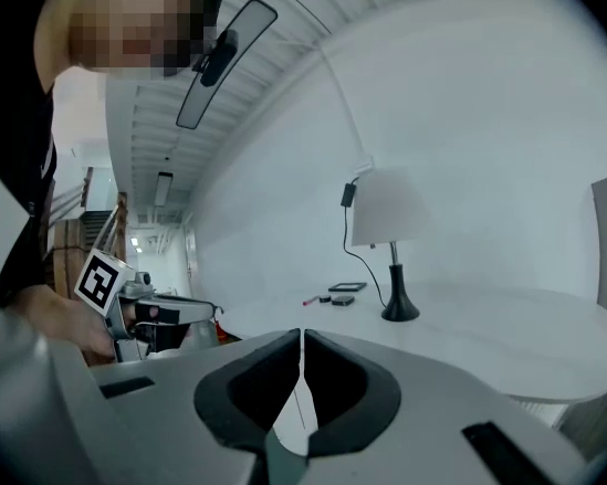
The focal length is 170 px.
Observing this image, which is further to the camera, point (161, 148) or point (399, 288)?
point (161, 148)

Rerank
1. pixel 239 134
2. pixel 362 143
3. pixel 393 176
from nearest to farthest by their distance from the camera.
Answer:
pixel 393 176
pixel 362 143
pixel 239 134

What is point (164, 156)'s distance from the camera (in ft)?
5.644

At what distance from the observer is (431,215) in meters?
0.567

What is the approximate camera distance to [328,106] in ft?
2.787

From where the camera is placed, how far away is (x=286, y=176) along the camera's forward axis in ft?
3.573

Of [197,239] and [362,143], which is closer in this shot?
[362,143]

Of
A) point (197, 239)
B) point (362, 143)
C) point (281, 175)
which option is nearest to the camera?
point (362, 143)

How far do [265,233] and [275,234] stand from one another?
116mm

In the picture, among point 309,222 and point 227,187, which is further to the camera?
point 227,187

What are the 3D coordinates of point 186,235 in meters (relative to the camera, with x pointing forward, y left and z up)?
(3.072, 2.430, 0.156)

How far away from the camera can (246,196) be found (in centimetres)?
143.6

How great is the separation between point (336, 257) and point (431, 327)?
603 millimetres

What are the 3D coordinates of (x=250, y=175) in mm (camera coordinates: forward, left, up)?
(1385, 463, 594)

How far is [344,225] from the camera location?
83.4cm

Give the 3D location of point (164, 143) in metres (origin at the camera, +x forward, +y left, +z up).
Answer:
(1.518, 1.677, 1.222)

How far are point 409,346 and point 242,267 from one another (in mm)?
1486

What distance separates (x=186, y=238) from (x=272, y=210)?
114.35 inches

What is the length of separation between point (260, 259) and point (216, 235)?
3.186 feet

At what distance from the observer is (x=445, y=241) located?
1.764 ft

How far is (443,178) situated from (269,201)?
3.486 feet

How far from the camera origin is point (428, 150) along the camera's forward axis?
553 mm

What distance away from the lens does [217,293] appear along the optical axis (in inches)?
79.38
